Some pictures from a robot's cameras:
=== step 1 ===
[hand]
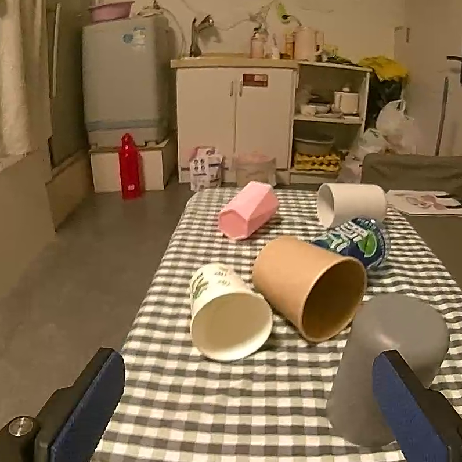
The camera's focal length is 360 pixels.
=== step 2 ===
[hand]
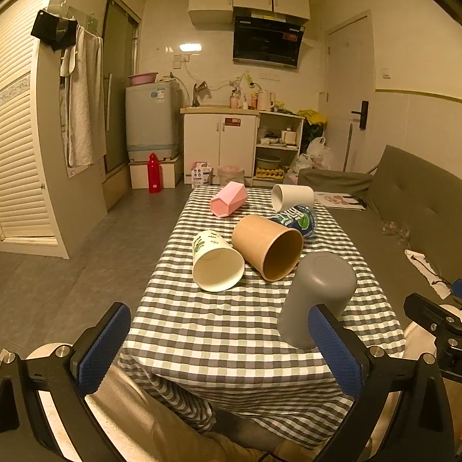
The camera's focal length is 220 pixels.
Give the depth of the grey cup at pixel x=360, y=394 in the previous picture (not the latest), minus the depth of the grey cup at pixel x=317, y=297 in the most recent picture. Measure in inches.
1.1 inches
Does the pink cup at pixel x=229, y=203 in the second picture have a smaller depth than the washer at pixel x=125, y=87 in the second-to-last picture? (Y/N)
Y
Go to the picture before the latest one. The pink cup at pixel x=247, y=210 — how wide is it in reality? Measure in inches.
~2.3 inches
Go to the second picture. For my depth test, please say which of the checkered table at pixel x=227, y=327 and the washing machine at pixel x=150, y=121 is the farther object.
the washing machine
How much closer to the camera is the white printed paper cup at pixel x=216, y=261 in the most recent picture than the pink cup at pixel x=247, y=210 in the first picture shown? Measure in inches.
8.0 inches
